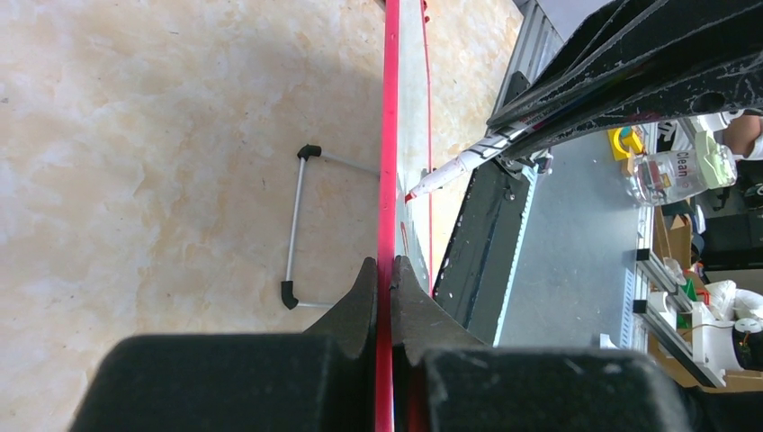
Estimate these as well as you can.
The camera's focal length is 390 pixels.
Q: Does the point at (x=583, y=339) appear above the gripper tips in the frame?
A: no
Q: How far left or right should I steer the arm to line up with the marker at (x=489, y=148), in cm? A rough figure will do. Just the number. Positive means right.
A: 5
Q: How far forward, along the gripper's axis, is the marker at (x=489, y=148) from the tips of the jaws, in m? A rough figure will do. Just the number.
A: 0.06
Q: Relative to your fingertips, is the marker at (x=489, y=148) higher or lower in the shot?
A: higher
